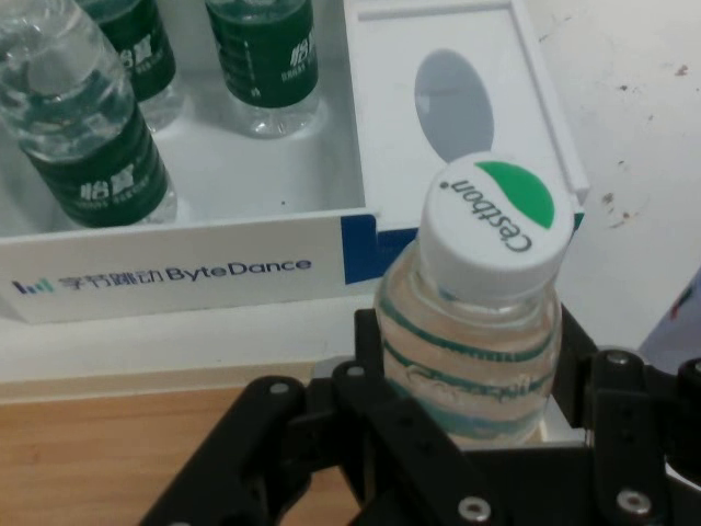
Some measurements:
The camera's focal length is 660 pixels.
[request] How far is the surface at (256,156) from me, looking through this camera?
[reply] In camera coordinates, the surface at (256,156) has a depth of 43.4cm.
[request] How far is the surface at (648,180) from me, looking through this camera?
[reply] In camera coordinates, the surface at (648,180) has a depth of 42.2cm.
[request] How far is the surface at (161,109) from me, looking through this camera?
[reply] In camera coordinates, the surface at (161,109) has a depth of 43.0cm.
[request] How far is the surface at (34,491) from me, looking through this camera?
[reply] In camera coordinates, the surface at (34,491) has a depth of 32.4cm.
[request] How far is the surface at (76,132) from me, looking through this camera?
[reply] In camera coordinates, the surface at (76,132) has a depth of 30.3cm.
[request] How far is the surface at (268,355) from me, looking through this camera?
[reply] In camera coordinates, the surface at (268,355) has a depth of 36.4cm.
